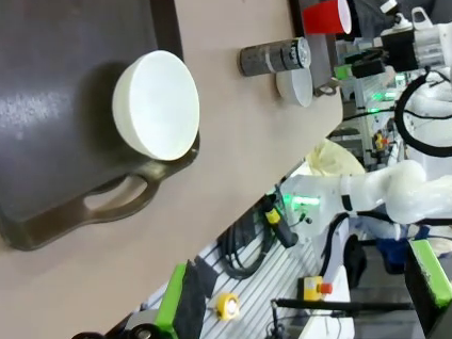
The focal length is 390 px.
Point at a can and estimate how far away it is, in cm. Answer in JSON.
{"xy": [285, 54], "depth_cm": 59.6}
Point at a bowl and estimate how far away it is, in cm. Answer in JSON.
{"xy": [155, 102], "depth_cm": 39.2}
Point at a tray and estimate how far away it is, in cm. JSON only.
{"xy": [46, 42], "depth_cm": 31.1}
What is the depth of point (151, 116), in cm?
38.6
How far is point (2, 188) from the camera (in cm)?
25.5
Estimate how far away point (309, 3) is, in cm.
95.4
